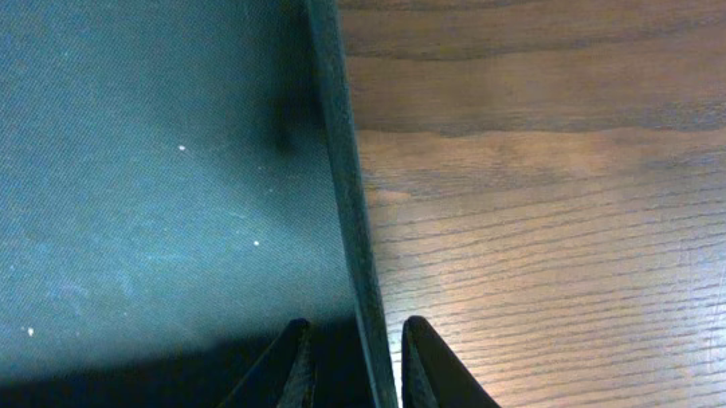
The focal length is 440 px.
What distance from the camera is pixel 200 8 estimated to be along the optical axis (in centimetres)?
13.3

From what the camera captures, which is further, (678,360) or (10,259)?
(678,360)

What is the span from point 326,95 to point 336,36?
0.020 m

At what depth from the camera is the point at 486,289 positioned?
16.5 centimetres

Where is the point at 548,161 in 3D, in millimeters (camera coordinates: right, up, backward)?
(68, 16, -161)

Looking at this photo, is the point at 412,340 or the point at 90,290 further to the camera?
the point at 90,290

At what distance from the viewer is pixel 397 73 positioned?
0.486ft

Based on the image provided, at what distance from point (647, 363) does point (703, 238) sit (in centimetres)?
5.5

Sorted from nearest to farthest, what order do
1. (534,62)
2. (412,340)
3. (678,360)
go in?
(412,340) < (534,62) < (678,360)

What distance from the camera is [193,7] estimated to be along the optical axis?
133 mm

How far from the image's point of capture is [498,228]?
0.531ft

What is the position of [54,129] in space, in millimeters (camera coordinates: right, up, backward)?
(-97, 23, -133)

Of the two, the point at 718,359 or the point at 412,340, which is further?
the point at 718,359

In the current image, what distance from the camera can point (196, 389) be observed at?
0.151m

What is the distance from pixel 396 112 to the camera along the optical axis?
150mm

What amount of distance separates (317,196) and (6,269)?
0.103 meters

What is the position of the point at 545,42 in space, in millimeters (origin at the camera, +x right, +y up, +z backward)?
(64, 57, -154)

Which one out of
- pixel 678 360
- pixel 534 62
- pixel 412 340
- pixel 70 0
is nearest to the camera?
pixel 412 340

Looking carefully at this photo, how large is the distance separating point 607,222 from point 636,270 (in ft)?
0.079

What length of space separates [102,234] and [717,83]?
22.7 cm

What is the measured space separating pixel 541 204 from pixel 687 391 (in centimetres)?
10.5

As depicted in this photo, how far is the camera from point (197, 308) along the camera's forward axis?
0.147m

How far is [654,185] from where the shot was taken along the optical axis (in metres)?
0.168
